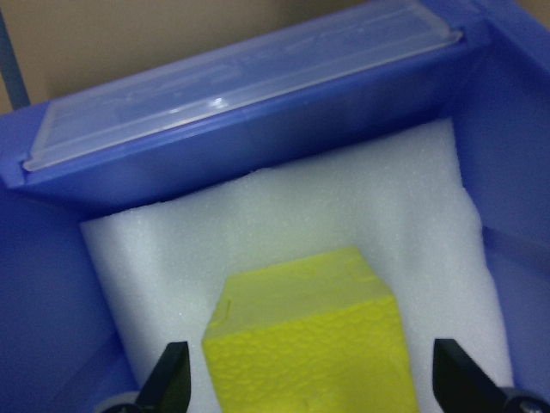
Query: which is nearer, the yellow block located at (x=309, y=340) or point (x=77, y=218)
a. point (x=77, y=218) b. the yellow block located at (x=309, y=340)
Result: b.
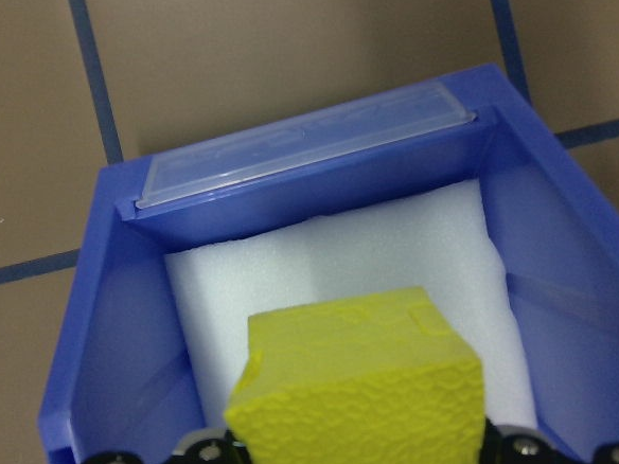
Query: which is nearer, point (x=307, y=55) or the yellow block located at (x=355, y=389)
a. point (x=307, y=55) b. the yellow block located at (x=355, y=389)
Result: b.
